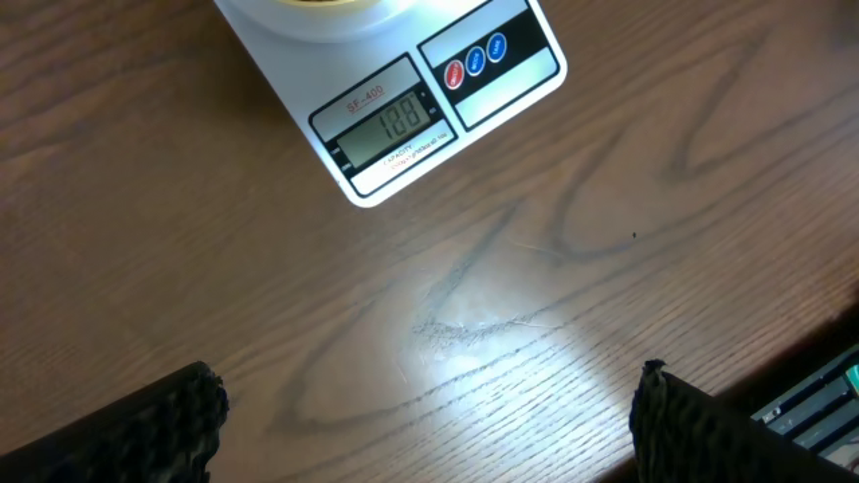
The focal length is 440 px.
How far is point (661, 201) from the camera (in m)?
0.284
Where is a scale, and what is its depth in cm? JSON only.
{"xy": [400, 75], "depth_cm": 24.2}
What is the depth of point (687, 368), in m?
0.298
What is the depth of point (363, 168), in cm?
25.0
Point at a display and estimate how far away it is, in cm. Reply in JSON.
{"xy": [392, 125], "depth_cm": 24.9}
